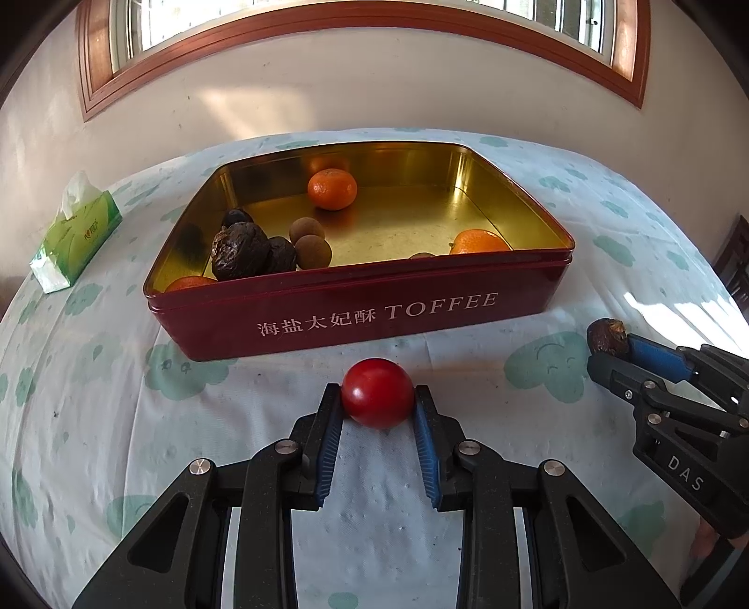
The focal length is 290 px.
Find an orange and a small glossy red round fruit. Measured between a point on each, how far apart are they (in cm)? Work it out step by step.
Orange: pixel (331, 189), depth ≈ 21.6 cm
Small glossy red round fruit: pixel (375, 389), depth ≈ 10.3 cm
Gap in the image plane ≈ 13.6 cm
Depth gap = 21.6 − 10.3 = 11.3 cm
Distance = √(gap in the image plane² + depth gap²) = √(13.6² + 11.3²) = 17.7 cm
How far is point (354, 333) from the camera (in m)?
0.144
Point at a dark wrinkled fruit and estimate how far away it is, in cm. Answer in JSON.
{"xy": [240, 250], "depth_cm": 13.1}
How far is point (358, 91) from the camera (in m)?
0.459
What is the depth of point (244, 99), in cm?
43.9
